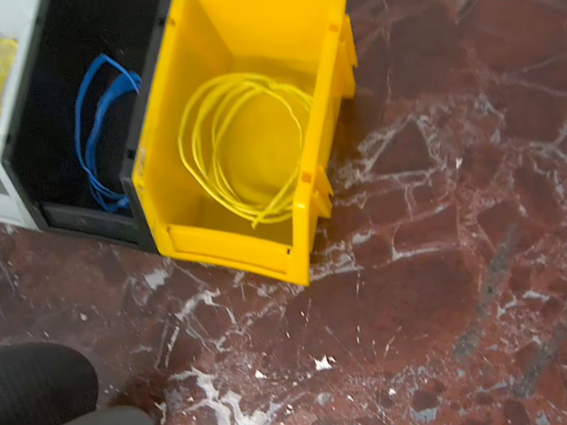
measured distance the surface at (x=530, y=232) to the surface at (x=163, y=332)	11.2 in.
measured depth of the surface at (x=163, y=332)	13.6 in.
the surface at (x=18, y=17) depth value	15.6 in.
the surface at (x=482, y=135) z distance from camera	12.2 in.
